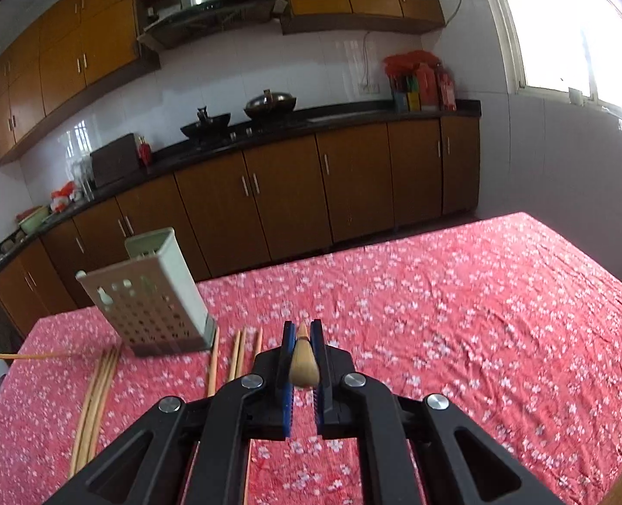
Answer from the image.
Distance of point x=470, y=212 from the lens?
69.3in
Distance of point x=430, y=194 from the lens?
61.3in
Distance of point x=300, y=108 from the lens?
65.8in
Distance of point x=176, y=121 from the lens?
59.4in
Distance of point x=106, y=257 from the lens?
50.0in
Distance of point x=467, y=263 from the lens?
14.1in
